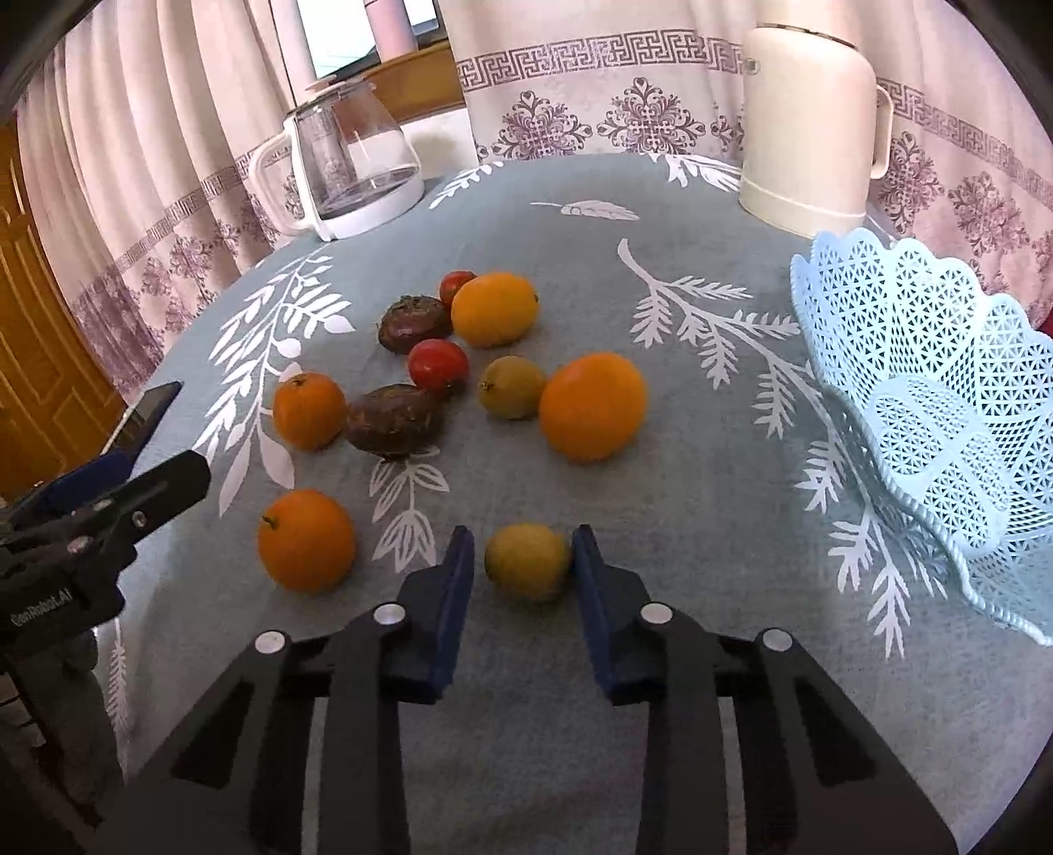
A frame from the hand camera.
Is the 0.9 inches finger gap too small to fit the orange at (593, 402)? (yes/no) Yes
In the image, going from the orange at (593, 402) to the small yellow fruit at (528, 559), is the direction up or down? Down
